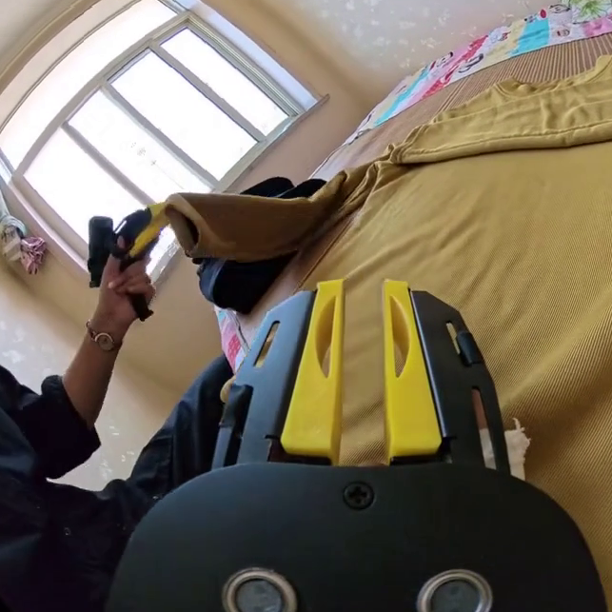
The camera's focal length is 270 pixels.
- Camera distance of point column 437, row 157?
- It's 11.4in away.
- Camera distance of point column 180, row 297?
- It's 55.1in away.
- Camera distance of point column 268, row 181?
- It's 27.0in away.
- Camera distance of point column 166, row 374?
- It's 55.9in away.
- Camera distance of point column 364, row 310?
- It's 10.1in away.
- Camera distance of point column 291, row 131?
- It's 55.8in away.
